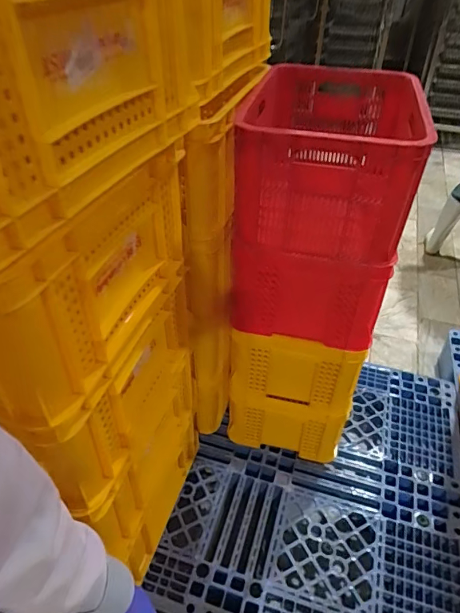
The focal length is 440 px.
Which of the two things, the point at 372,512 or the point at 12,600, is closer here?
the point at 12,600

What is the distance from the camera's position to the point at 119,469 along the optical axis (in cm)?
81.2

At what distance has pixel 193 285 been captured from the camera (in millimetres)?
1003

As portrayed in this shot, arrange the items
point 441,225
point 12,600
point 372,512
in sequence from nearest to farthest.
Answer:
point 12,600 < point 372,512 < point 441,225

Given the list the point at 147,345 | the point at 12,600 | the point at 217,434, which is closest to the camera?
the point at 12,600

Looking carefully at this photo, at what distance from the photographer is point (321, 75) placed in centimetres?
104.9

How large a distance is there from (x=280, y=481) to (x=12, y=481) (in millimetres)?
1100

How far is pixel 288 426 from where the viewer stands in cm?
130.3

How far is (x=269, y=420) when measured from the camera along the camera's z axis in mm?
1306

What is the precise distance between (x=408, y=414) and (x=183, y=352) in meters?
0.905

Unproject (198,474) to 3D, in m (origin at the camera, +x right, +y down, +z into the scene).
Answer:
(-0.094, 0.506, 1.313)

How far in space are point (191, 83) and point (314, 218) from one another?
1.080ft

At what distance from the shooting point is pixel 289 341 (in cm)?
107.3

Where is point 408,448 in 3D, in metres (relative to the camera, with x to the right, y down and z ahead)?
(0.578, 0.459, 1.413)

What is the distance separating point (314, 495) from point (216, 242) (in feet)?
2.641

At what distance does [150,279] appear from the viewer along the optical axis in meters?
0.793

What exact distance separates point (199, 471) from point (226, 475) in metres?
0.081

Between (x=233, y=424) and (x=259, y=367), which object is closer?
(x=259, y=367)

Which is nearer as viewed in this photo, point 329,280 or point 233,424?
point 329,280

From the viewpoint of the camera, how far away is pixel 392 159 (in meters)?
0.752

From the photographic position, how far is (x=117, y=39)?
50.6cm

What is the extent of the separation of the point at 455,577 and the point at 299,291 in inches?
33.56

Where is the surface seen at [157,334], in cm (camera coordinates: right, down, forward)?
(-14.7, 5.7, 88.8)
